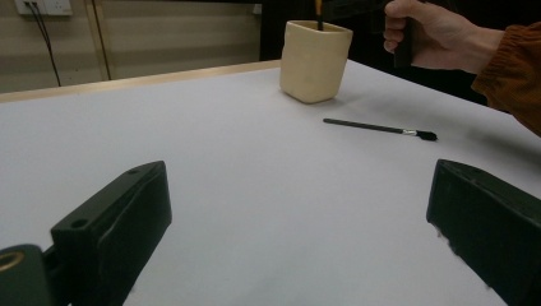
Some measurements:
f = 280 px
<question>How broad is the cup near (313, 60), in m?</question>
<answer>0.100</answer>
<question>Looking at this photo, what's the depth of the cup near (313, 60), in m?</question>
<answer>0.396</answer>
